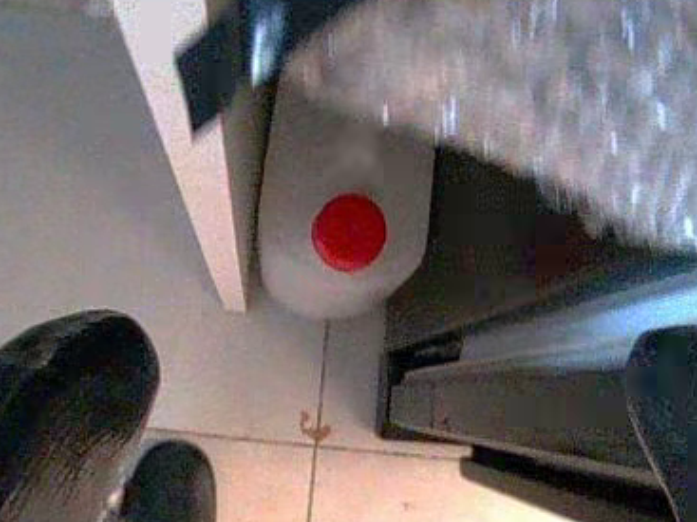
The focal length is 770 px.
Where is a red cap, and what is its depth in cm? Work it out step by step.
Pixel: (346, 228)
Edges: (317, 255), (382, 211)
Apparent span = √((382 − 317)² + (255 − 211)²) = 78 px
True span ≈ 4.8 cm
Depth = focal length × true span / apparent span = 770 × 4.8 / 78 = 47.4 cm
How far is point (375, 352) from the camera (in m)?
0.672
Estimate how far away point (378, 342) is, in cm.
67.3
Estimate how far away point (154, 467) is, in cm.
63.3
